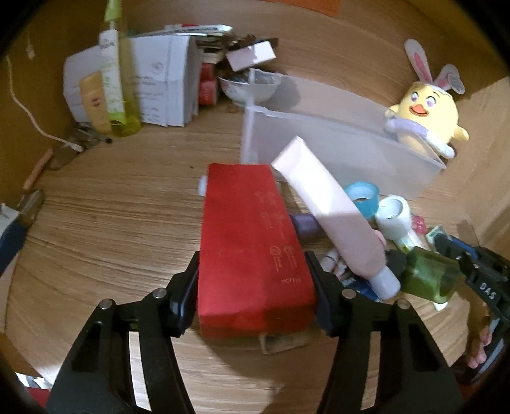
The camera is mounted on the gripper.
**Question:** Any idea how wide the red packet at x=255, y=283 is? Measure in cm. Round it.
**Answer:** Close to 5cm.

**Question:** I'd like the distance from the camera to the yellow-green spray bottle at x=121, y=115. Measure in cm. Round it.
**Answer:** Maybe 20cm.

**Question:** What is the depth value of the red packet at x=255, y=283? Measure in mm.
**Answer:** Around 83mm.

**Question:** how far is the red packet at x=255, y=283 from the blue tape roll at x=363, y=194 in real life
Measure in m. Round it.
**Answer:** Estimated: 0.14m.

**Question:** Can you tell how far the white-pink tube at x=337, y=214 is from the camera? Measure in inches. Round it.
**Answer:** 5in.

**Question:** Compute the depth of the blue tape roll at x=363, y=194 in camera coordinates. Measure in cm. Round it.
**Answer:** The blue tape roll at x=363, y=194 sits about 17cm away.

